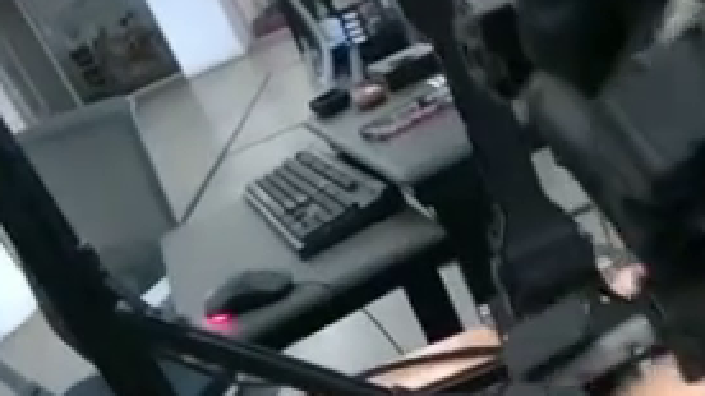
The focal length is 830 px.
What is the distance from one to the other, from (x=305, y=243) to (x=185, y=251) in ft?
1.070

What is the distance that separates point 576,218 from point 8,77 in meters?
5.843

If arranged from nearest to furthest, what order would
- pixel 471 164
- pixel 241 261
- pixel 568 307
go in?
1. pixel 568 307
2. pixel 471 164
3. pixel 241 261

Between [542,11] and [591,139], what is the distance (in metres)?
0.052

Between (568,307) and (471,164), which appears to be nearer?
(568,307)

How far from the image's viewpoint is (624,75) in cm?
29.6

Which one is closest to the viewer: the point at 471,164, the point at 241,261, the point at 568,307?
the point at 568,307

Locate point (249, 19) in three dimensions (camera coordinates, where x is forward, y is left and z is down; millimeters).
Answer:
(6189, 700, -1252)

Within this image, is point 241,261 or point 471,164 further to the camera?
point 241,261

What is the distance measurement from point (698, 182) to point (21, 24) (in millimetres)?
6208

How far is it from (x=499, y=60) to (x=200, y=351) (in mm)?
448

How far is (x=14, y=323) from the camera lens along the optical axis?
15.885 feet

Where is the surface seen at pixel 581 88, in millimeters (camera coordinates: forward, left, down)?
(319, -89, -43)

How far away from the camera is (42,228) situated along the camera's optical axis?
69.3 centimetres

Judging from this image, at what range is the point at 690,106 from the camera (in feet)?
0.896

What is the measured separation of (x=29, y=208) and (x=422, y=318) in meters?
0.567

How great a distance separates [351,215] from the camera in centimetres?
115.6

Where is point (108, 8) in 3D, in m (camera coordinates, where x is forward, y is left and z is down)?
(6.086, 1.626, -1.270)

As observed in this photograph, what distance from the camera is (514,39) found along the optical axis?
1.211ft

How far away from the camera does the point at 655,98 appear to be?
0.281 metres

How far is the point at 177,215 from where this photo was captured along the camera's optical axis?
1843mm

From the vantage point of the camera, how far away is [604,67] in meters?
0.307
